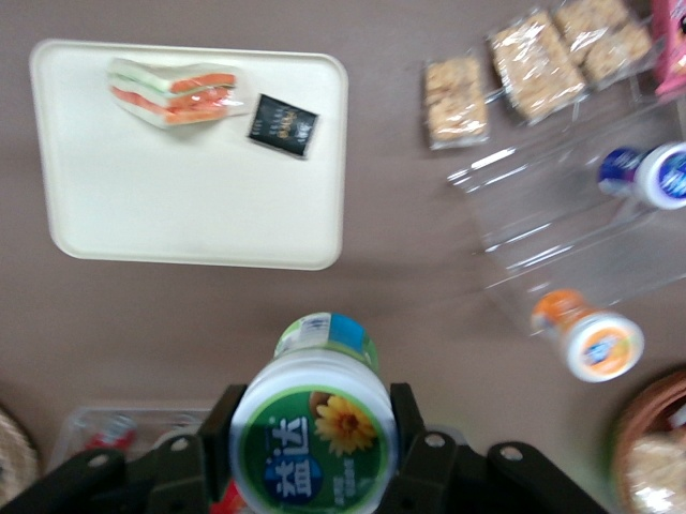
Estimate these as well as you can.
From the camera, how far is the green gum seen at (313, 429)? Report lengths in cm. Around 12.5 centimeters
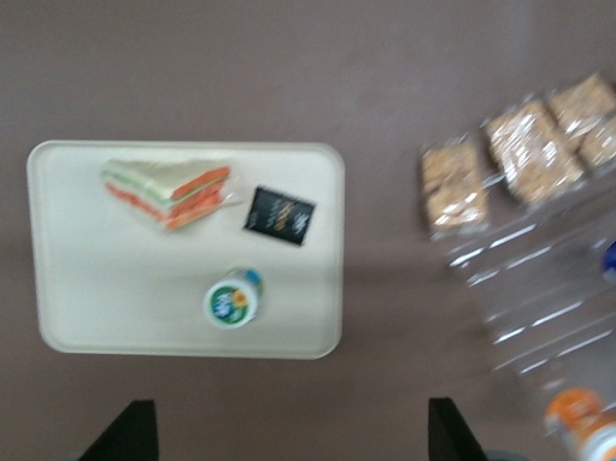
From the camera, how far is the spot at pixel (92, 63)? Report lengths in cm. Around 56.0 centimeters
